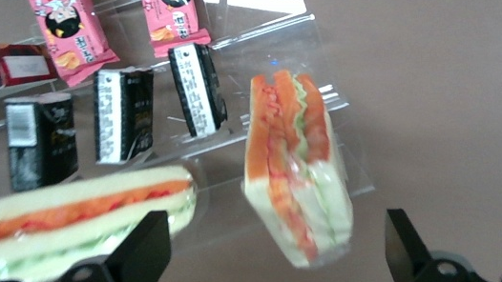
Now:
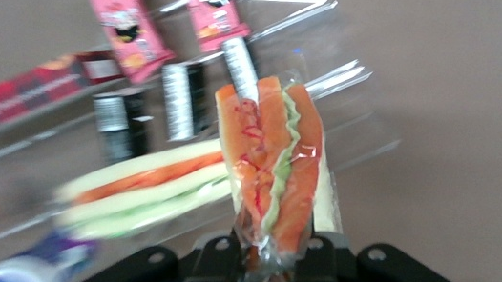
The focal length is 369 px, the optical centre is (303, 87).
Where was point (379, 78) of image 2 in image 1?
[356, 104]
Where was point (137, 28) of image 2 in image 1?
[74, 21]
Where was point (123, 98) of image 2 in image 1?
[36, 107]
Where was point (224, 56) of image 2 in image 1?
[176, 65]
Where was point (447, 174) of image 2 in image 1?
[422, 217]
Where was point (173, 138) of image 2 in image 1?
[103, 160]
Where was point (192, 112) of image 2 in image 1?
[127, 131]
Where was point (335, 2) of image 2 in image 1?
[313, 15]
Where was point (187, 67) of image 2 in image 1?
[126, 74]
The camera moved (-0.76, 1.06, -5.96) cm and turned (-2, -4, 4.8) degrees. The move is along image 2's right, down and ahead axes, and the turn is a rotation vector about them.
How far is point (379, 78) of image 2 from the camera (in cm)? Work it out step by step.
In image 1: (356, 104)
Lens distortion: small
Without the rotation = (356, 104) rotated by (2, 4, -4.8) degrees = (383, 86)
Disparity in y = 86 - 78 = 8 px, too small to triangulate
Depth ~ 49.7 cm
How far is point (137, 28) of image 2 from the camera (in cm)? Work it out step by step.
In image 1: (74, 21)
Lens distortion: small
Without the rotation = (74, 21) rotated by (2, 4, -4.8) degrees = (102, 28)
Disparity in x = 102 - 137 = -35 px
Pixels from centre = 102 - 303 = -201 px
Depth = (focal length * move right - pixels from centre * move ahead) / disparity = (369 * (-0.76) - (-201) * (-5.96)) / (-35) = (-280.44 - 1197.96) / (-35) = -1478.4 / (-35) = 42.2 cm
